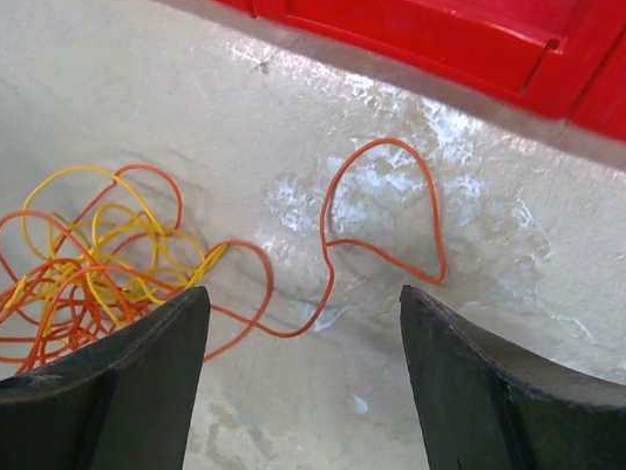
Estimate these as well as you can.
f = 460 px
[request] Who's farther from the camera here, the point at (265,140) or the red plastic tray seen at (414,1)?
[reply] point at (265,140)
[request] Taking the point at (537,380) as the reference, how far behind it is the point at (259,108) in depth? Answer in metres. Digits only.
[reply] 0.143
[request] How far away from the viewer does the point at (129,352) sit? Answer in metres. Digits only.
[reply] 0.089
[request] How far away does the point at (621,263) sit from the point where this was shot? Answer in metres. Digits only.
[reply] 0.177
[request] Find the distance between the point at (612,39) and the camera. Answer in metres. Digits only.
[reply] 0.125
